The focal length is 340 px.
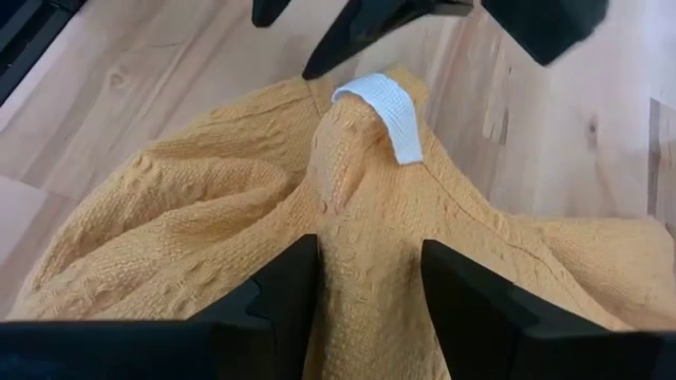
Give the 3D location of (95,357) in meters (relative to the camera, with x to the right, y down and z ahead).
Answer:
(-0.025, 0.017, 0.035)

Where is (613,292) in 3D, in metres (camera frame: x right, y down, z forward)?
(0.148, 0.055, 0.183)

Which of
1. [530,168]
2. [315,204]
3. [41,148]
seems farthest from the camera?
[530,168]

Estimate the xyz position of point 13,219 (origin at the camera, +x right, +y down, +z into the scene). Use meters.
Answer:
(-0.136, 0.012, 0.141)

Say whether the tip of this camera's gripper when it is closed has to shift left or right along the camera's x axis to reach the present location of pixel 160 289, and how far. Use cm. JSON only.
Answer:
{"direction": "left", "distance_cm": 6.5}

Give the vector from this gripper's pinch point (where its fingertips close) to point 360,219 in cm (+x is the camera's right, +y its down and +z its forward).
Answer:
(-0.4, -0.9, 0.4)

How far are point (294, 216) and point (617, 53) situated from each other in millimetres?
304

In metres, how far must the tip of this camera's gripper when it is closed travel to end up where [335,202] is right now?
0.019

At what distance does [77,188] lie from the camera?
0.491 ft

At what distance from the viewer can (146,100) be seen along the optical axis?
16.7cm

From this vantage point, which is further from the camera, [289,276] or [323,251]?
[323,251]

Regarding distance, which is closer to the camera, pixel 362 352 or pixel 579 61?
pixel 362 352

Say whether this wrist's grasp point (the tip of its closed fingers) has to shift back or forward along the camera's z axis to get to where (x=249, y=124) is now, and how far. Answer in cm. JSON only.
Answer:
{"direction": "forward", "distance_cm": 6.0}

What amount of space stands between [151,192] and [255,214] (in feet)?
0.139

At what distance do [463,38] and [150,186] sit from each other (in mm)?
213

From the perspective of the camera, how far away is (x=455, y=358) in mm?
81

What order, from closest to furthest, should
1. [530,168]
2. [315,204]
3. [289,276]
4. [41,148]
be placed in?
[289,276], [315,204], [41,148], [530,168]

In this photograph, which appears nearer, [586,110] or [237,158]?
[237,158]

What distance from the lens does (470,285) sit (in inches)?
2.92

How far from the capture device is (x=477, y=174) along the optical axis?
206 mm

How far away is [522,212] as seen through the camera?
20.7 cm

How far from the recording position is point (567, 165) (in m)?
0.227

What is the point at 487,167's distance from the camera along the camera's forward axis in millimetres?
209

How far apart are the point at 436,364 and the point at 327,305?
0.131ft

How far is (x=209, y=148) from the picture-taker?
155mm

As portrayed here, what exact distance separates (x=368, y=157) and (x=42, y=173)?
142mm

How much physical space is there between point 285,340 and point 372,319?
41 mm
